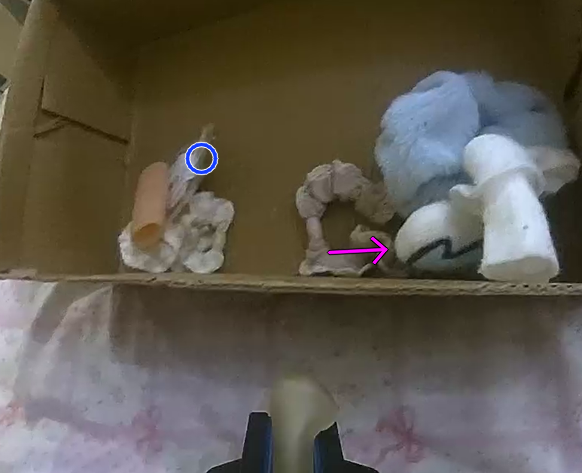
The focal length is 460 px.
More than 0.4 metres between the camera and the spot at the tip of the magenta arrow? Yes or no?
No

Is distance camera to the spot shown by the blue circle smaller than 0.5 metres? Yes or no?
Yes

